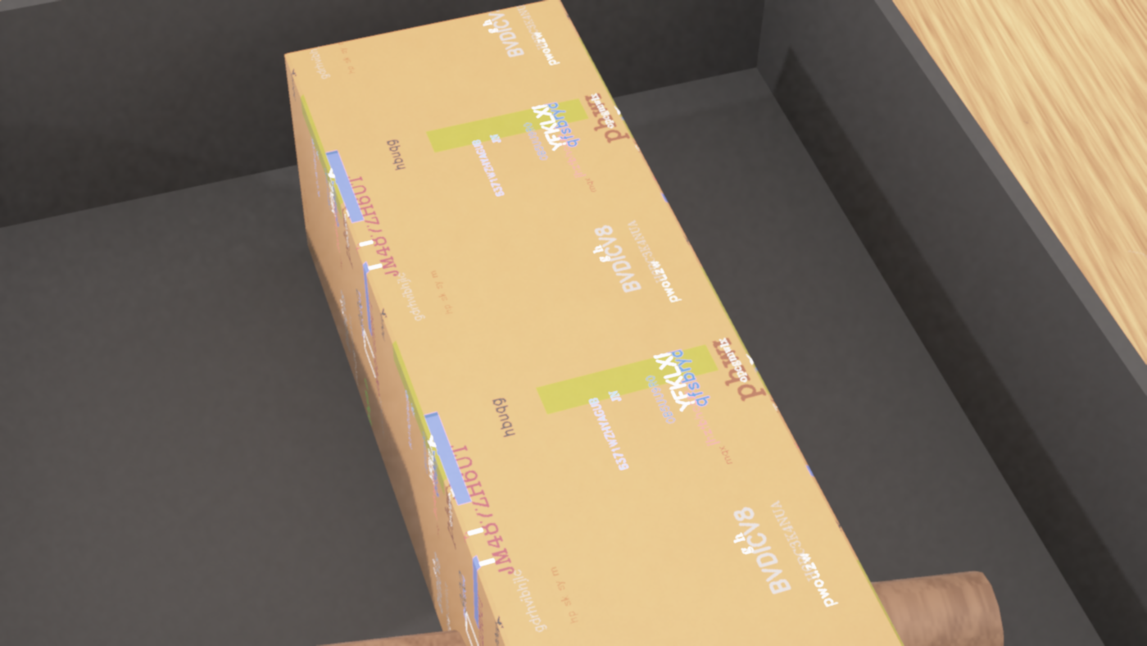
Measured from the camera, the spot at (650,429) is thirty-eight centimetres away.
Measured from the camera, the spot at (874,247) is fifty-one centimetres away.
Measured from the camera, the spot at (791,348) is forty-nine centimetres away.
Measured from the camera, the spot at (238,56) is fifty centimetres away.
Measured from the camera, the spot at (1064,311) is forty-one centimetres away.
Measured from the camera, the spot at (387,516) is forty-five centimetres away.
